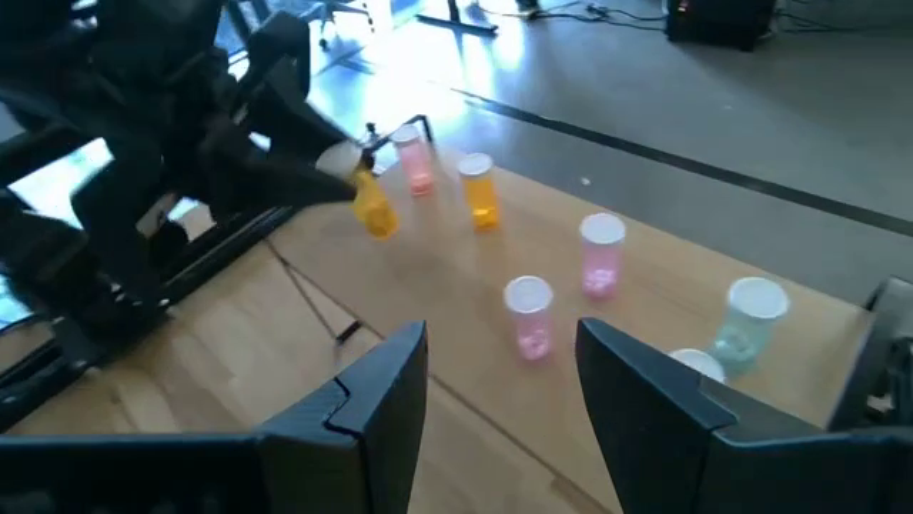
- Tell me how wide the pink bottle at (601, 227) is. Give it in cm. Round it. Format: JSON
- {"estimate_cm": 2}
